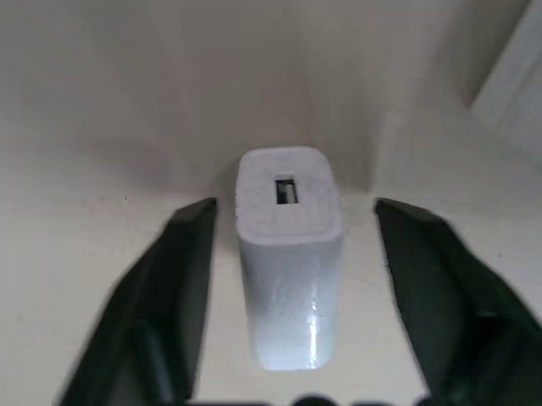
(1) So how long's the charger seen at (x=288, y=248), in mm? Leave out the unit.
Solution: 63
